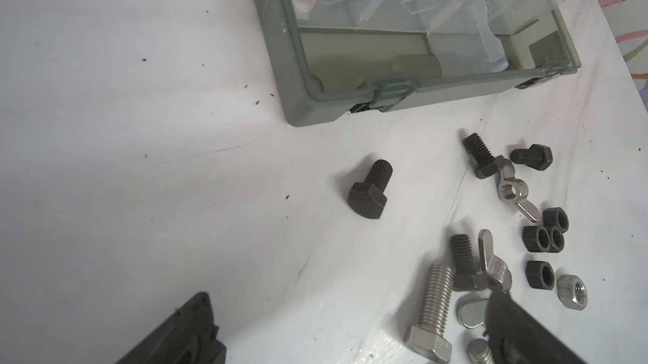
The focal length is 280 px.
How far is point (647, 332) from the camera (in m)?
0.31
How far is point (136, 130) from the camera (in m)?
0.13
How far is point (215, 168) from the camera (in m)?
0.14
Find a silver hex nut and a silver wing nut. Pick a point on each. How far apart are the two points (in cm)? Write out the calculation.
Silver hex nut: at (571, 291), depth ≈ 24.3 cm
Silver wing nut: at (514, 193), depth ≈ 24.0 cm
Gap in the image plane ≈ 9.6 cm
Depth gap = 24.3 - 24.0 = 0.3 cm
Straight-line distance = sqrt(gap in the image plane^2 + depth gap^2) = sqrt(9.6^2 + 0.3^2) = 9.6 cm
